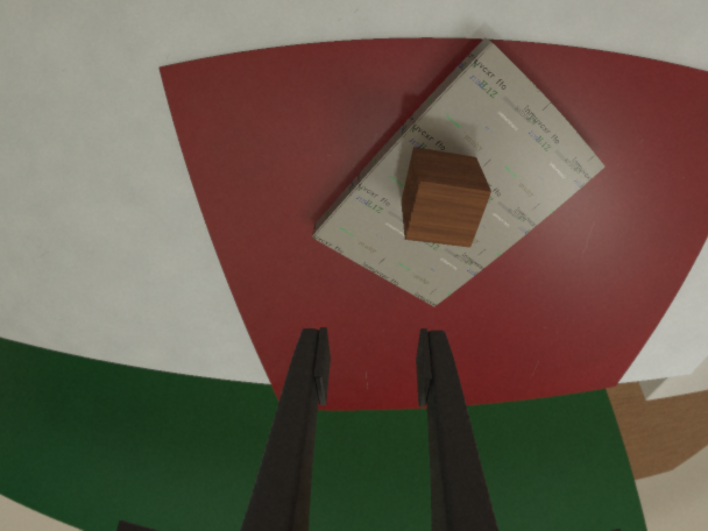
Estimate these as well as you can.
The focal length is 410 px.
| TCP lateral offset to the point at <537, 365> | 18.6 cm right. |
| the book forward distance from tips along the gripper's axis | 14.6 cm. |
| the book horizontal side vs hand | Right. |
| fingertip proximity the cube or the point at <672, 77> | The cube. |
